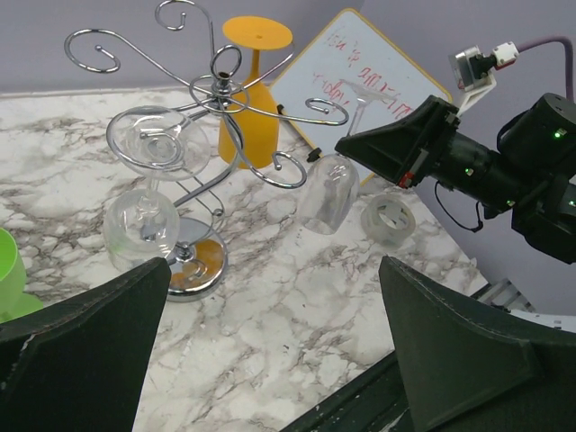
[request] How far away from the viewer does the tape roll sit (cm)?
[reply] 76.5
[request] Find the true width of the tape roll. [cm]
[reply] 10.2
